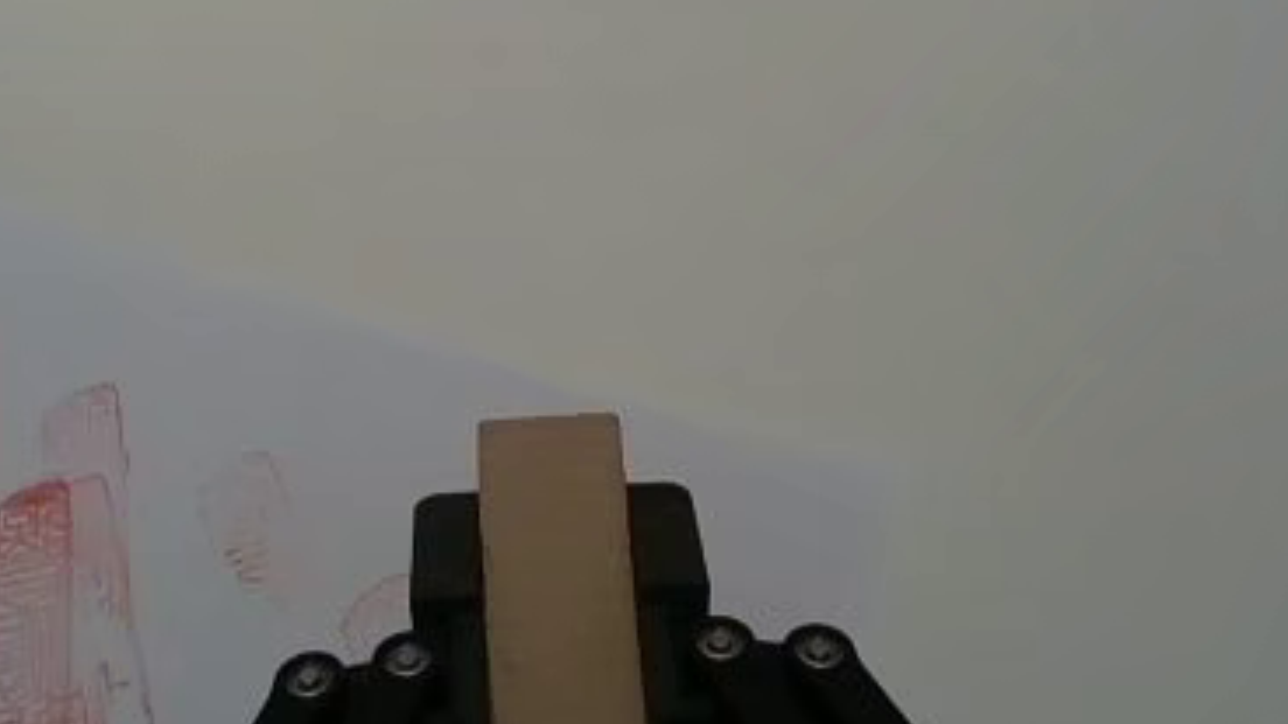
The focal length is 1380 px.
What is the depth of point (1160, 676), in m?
0.180
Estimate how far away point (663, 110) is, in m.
0.231
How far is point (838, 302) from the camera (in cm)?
21.1
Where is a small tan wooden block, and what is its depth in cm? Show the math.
Position in the image: (547, 470)
Opposite edges: (486, 614), (636, 604)
Span in the image = √((636 − 486)² + (614 − 604)²) = 150 px
Physical span ≈ 1.7 cm
Depth = focal length × physical span / span in the image = 1380 × 1.7 / 150 = 15.6 cm
